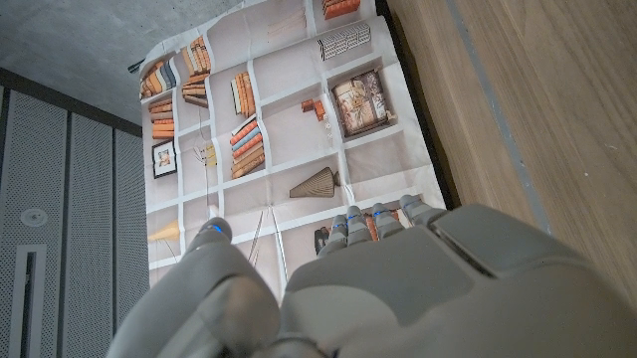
<question>What's farther from the viewpoint: the spot at pixel <227, 165> or the spot at pixel <98, 312>? Tell me briefly.</question>
<answer>Probably the spot at pixel <98, 312>.</answer>
<question>how far between the spot at pixel <115, 235> and the spot at pixel <395, 110>
Measure in inches. Tell me briefly.</question>
<answer>Looks like 57.5 inches.</answer>
<question>Find the difference in distance from the camera, the spot at pixel <115, 235> versus the spot at pixel <257, 195>. Measure in inches. Tell me briefly.</question>
<answer>22.5 inches, approximately.</answer>
<question>From the camera, how far is the spot at pixel <395, 110>? Measure in inches. Tell me briefly.</question>
<answer>Estimated at 20.6 inches.</answer>
